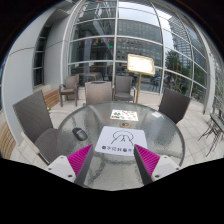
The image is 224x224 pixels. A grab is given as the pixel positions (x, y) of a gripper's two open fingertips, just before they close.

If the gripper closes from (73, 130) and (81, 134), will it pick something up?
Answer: No

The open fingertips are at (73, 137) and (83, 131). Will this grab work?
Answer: Yes

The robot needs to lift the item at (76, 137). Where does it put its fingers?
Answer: [[73, 137], [85, 131]]

